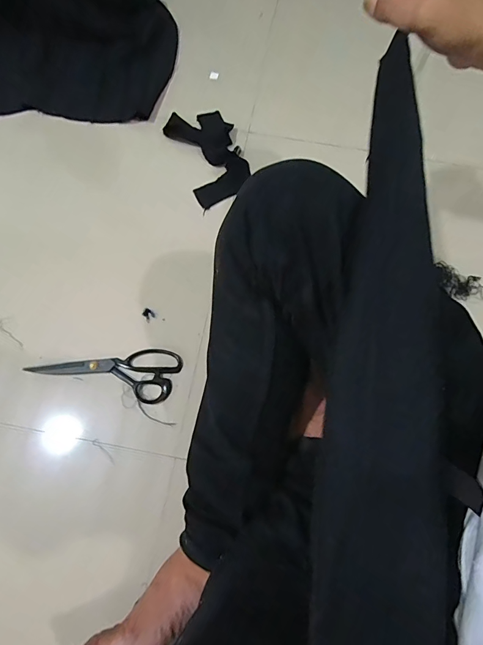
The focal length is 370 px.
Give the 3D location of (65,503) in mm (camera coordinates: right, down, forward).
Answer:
(-246, 253, 521)

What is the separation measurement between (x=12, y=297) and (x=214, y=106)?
0.508 m

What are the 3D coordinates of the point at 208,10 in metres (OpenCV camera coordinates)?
(-0.069, -0.655, 0.779)

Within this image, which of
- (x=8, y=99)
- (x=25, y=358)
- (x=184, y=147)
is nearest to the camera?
(x=25, y=358)

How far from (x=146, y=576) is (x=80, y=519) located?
12.0 centimetres

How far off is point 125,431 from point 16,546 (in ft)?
0.657

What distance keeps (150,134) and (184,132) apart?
0.063 meters

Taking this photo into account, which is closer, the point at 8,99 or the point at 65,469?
the point at 65,469

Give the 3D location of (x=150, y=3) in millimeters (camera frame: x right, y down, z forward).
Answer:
(-180, -633, 737)

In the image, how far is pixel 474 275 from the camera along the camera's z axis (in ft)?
2.034

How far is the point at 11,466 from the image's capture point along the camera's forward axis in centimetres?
52.6

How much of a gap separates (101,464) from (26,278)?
0.343 m

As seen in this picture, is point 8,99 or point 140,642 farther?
point 8,99

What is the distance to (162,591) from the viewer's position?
419 mm

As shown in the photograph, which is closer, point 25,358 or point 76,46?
point 25,358

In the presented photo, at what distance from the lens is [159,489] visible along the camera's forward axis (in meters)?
0.527

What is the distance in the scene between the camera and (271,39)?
0.800 metres

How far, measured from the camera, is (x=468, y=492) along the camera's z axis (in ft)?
0.983

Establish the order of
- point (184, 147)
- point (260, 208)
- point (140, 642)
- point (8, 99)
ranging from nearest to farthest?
point (260, 208)
point (140, 642)
point (184, 147)
point (8, 99)

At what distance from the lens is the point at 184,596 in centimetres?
41.7

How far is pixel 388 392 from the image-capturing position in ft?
1.100

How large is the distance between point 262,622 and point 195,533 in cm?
11.5

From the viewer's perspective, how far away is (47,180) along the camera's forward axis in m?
0.671
